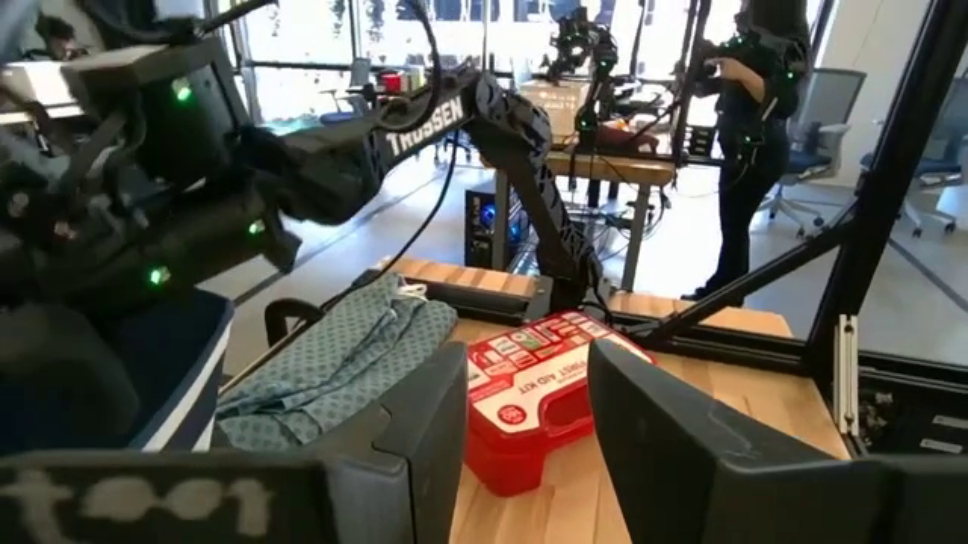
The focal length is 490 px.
- the red first-aid pouch vertical alignment error from the gripper's centerline, hand camera: Down by 24.5 centimetres.
- the red first-aid pouch depth along approach from the fingertips: 31.7 centimetres.
